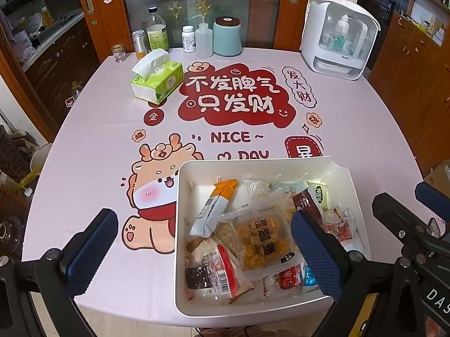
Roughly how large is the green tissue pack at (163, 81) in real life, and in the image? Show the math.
Physical size ≈ 15.7 cm
Endpoints: (134, 95), (183, 73)
Apparent size = sqrt((183 - 134)^2 + (95 - 73)^2) = 54 px
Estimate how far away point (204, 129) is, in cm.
49.7
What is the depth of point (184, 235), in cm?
32.1
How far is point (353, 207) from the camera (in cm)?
28.9
